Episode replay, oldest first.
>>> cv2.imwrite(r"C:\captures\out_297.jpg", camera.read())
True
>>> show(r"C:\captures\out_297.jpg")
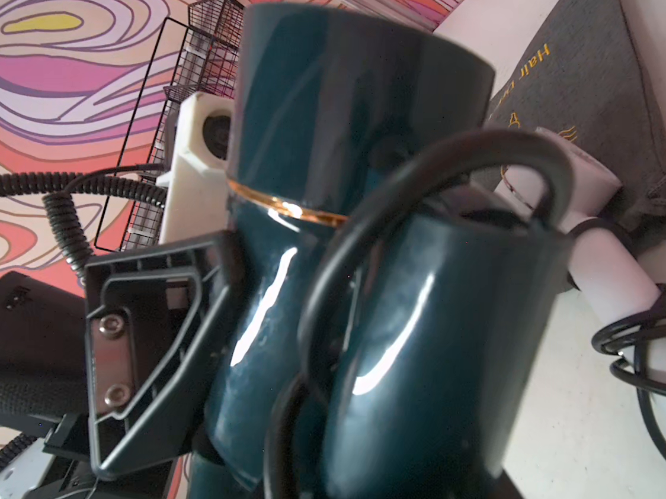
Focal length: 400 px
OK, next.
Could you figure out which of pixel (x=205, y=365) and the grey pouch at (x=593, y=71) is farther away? The grey pouch at (x=593, y=71), by depth.
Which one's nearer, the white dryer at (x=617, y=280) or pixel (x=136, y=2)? The white dryer at (x=617, y=280) is nearer.
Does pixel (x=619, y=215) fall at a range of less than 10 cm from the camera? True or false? false
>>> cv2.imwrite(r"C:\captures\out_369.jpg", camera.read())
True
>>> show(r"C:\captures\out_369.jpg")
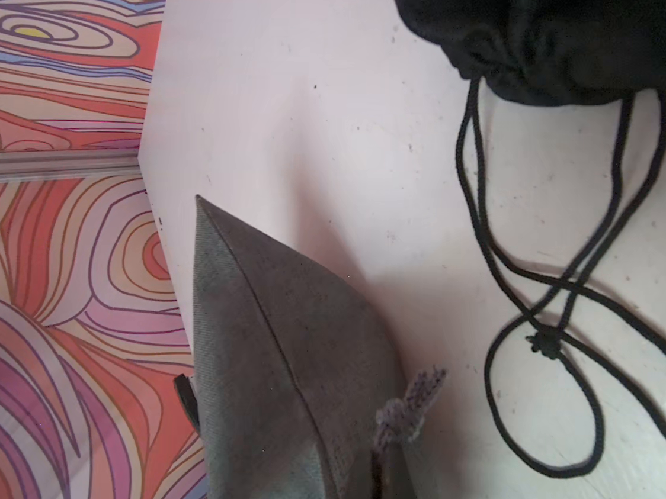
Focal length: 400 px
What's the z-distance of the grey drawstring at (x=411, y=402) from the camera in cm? 10.2 cm from the camera.
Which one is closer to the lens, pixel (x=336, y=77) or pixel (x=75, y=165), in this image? I'd say pixel (x=336, y=77).
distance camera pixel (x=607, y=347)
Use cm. Somewhere near 14.7 cm.
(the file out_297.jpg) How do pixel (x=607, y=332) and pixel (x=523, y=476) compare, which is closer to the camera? Closer: pixel (x=607, y=332)
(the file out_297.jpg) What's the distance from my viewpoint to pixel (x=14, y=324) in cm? About 20.4 cm.
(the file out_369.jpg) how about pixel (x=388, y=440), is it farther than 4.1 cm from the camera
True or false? true
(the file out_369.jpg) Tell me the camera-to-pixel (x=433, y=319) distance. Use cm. The depth is 22.7 cm.
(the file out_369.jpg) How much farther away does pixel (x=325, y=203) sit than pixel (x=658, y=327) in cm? 16.9 cm, approximately.
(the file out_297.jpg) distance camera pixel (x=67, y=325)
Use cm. Looks like 21.3 cm.
